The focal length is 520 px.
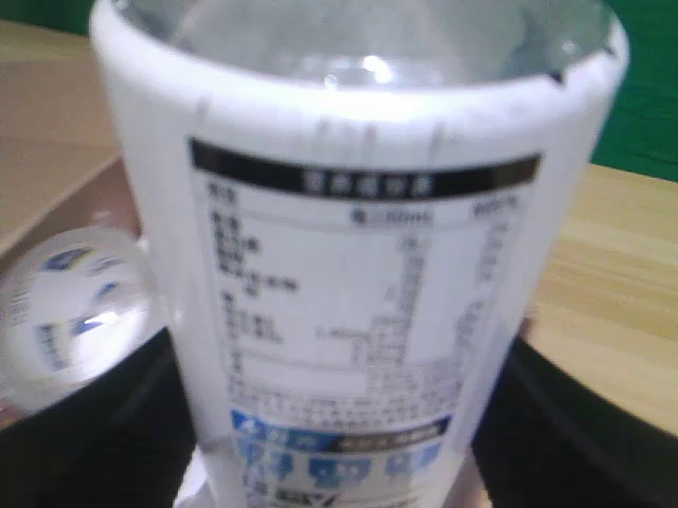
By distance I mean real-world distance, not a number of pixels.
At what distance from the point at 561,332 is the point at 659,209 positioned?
15.3cm

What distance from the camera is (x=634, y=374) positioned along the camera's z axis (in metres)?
0.316

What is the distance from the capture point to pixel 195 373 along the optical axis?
0.262 feet

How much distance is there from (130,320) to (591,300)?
11.38 inches

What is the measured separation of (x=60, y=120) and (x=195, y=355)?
344mm

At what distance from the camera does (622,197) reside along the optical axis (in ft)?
1.365

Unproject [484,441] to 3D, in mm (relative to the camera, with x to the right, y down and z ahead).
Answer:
(30, 42, 106)

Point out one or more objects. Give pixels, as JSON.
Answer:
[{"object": "bottle", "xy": [361, 264]}]

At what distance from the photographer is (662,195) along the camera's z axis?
0.417 m

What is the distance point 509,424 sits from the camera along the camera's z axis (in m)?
0.094

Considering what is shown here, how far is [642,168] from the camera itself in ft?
1.428

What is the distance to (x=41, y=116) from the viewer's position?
1.200 feet

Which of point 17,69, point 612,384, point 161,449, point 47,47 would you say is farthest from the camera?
point 47,47

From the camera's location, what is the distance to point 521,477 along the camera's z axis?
0.291 ft

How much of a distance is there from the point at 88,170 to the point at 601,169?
39.1 centimetres

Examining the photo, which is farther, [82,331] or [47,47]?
[47,47]

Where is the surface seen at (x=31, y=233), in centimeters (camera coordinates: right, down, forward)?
(-16.7, -0.1, 28.7)

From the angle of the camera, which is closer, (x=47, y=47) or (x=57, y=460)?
(x=57, y=460)
